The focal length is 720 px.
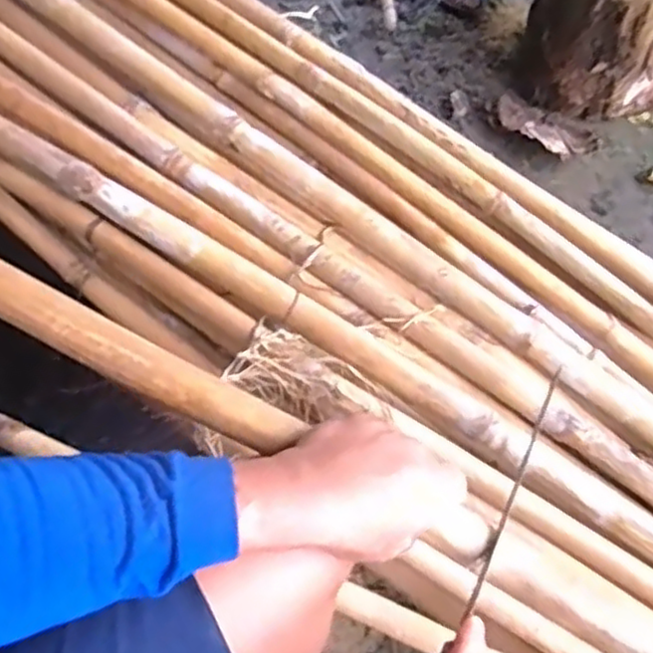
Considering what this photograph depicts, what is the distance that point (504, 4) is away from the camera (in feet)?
5.82

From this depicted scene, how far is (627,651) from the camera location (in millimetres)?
482

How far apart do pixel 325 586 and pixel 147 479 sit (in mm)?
161

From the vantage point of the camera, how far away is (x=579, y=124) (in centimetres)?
145.2

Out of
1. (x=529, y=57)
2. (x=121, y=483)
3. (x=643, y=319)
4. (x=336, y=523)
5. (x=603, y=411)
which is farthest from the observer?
(x=529, y=57)

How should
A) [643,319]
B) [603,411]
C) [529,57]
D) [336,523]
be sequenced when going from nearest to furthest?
1. [336,523]
2. [603,411]
3. [643,319]
4. [529,57]

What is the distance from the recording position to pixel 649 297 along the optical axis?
84.0 cm

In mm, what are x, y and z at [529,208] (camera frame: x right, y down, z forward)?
(248, -145, 872)

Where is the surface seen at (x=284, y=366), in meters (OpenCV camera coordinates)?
(-0.040, 0.037, 0.679)

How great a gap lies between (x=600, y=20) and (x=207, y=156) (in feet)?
2.85

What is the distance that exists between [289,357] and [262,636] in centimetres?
27.7

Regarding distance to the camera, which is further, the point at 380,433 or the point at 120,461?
the point at 380,433

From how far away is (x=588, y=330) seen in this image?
822 millimetres

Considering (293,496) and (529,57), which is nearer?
(293,496)

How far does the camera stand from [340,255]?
0.78m

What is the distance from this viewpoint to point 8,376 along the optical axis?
3.274ft

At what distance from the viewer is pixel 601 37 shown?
1.31 m

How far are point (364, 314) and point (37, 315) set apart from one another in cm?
35.9

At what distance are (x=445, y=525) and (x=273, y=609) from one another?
12.7cm

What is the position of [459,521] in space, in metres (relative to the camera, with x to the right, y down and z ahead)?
(0.090, 0.131, 0.490)

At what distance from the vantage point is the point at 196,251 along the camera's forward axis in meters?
0.72

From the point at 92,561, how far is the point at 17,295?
0.21 meters

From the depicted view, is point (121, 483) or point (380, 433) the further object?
point (380, 433)
